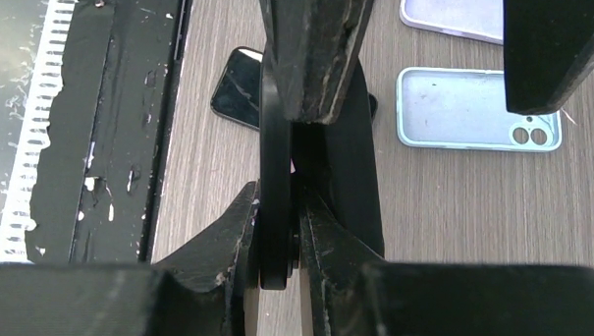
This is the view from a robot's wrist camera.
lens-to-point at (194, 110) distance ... 396 mm
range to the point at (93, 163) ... 384 mm
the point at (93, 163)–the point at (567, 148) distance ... 441 mm
